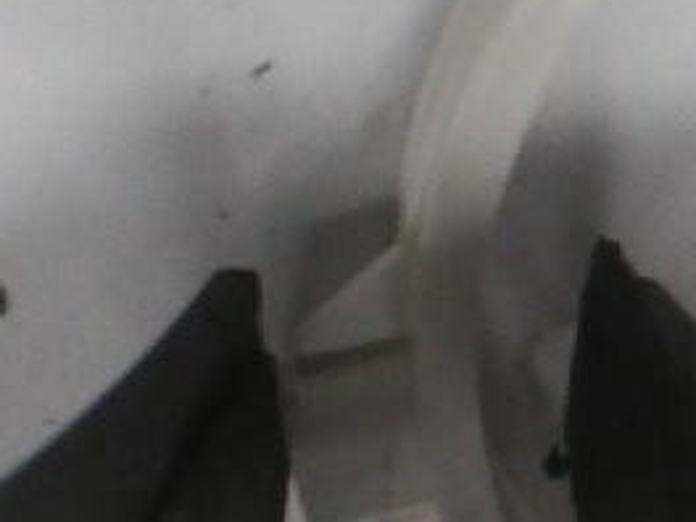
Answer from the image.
From where the picture was taken, the point at (x=280, y=222) is about 12.9 cm away.
Along the camera's viewing axis, the point at (x=257, y=188) is 12.7 cm out.
The real-world distance between the point at (x=257, y=188) and the point at (x=309, y=431) is approximately 2.4 cm.
The point at (x=106, y=130) sits 12.4 cm from the camera.
In this image, the depth of the point at (x=141, y=159) is roughly 12.6 cm.
